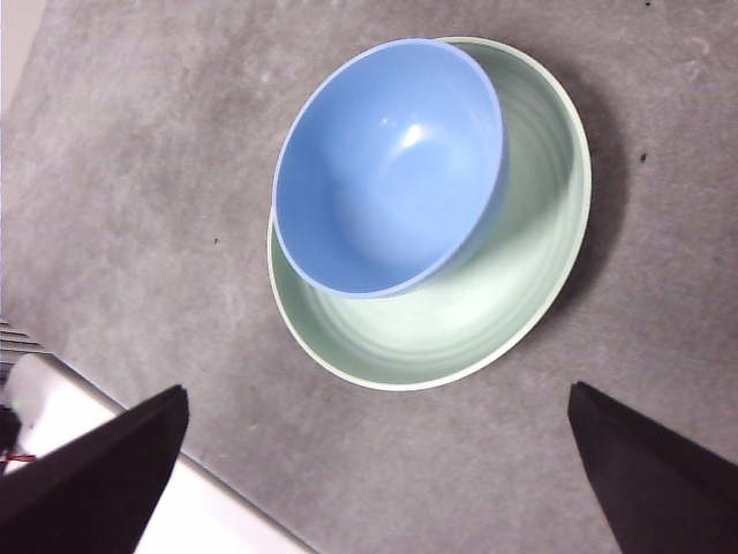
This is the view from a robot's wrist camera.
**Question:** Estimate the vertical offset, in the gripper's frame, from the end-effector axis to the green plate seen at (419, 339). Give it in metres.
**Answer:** 0.068 down

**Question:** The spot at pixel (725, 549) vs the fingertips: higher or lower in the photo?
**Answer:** lower

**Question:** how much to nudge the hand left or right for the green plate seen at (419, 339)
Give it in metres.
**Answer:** 0.023 to the right

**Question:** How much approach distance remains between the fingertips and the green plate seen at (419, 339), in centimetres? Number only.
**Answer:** 15.7

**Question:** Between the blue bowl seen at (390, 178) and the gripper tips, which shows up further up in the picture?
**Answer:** the blue bowl seen at (390, 178)

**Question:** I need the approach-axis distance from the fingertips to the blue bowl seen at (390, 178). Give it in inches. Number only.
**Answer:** 8.8

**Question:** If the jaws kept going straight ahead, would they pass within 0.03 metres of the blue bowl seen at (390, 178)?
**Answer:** yes

